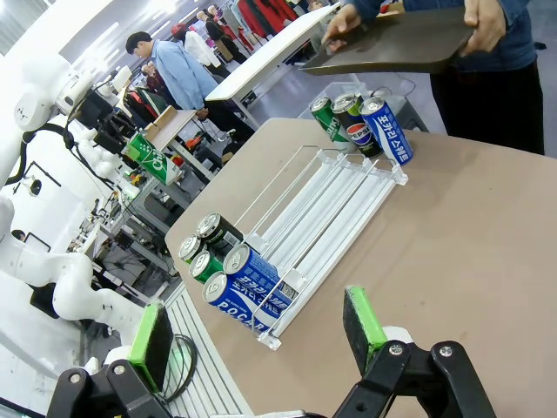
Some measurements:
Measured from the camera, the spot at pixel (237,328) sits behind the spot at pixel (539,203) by 0.24 m.
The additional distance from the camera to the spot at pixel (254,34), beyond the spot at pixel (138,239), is 0.92 m.
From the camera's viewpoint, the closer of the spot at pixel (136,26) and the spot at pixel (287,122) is the spot at pixel (287,122).
